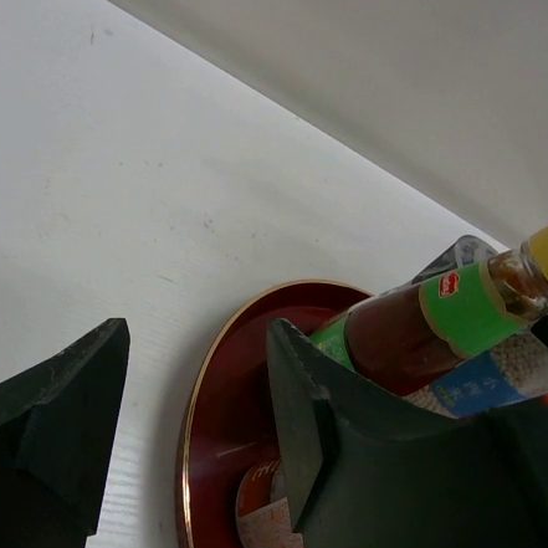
[request] Width of the green label at pixel [464, 311] please. [centimeters]
[reply] roughly 3.1 cm
[request] I need the actual distance from the green label at pixel [464, 311] to the yellow-capped bottle at pixel [403, 337], not the on-screen one. [centimeters]
[reply] Roughly 3.1 cm.
